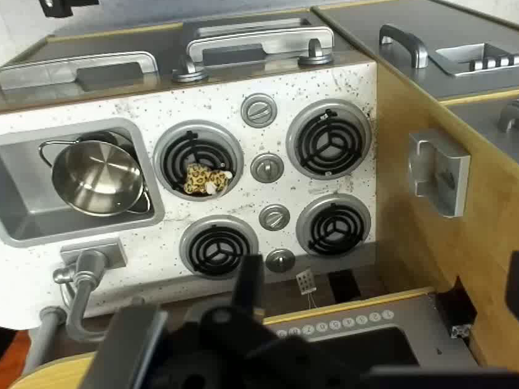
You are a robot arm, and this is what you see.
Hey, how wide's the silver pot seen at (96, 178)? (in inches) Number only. 5.1
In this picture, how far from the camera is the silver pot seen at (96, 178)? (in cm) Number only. 68.5
